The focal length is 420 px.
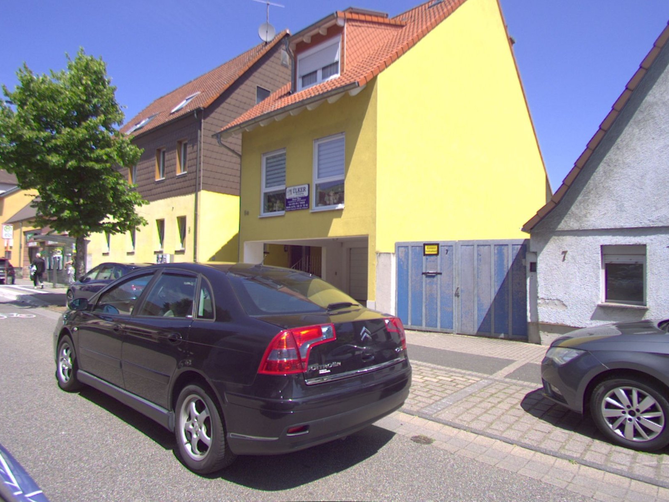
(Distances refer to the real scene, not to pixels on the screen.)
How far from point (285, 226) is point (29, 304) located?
9.62 m

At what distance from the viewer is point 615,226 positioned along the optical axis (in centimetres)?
719

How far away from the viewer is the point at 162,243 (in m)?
18.1

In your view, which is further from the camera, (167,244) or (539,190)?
(539,190)

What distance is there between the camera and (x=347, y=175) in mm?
10745

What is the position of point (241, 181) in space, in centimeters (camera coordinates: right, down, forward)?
(-307, -224, 1378)

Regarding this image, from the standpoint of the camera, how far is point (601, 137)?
7158 millimetres

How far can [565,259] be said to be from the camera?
7.69 m

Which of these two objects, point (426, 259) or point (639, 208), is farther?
point (426, 259)

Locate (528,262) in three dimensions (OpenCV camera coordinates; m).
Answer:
(3.79, 0.22, 8.19)

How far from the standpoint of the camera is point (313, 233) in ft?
37.7

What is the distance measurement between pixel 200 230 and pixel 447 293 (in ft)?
32.2

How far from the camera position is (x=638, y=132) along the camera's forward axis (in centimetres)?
701

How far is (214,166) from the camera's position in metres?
15.9

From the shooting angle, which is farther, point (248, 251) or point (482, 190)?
point (482, 190)

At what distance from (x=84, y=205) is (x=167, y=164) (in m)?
5.24

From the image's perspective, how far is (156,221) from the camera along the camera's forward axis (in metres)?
17.7

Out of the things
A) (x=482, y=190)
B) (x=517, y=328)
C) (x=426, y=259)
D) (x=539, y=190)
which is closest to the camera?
(x=517, y=328)

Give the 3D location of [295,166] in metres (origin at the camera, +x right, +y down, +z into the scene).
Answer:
(-1.14, -2.38, 12.10)

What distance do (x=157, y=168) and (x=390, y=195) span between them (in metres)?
11.9

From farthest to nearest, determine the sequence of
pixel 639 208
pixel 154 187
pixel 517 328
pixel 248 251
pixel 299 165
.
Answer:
pixel 154 187, pixel 248 251, pixel 299 165, pixel 517 328, pixel 639 208

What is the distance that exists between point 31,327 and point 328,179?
26.4ft

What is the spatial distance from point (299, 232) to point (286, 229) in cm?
59
